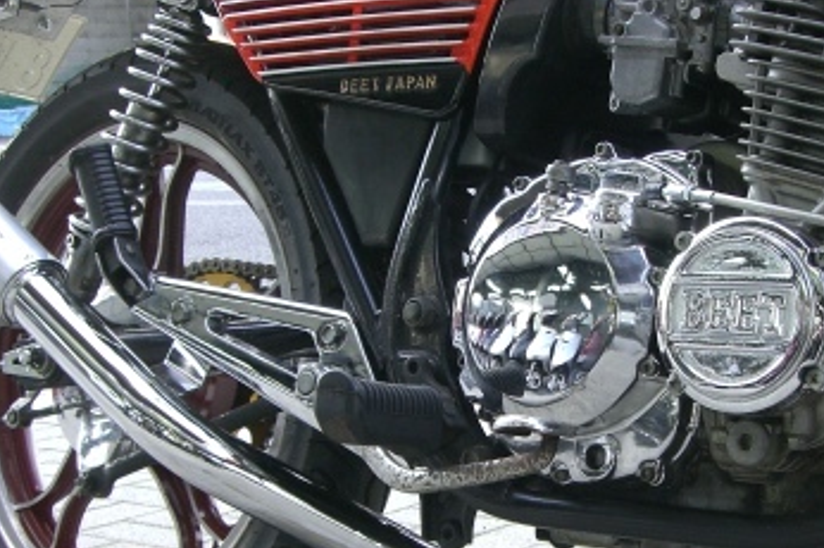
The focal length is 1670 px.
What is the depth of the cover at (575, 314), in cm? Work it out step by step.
Endpoints: (600, 145), (600, 483)
Physical span ≈ 23.5 cm
Span in pixels = 483 - 145 = 338 px
Distance from the camera = focal length * physical span / span in pixels = 1670 * 23.5 / 338 = 116.1 cm
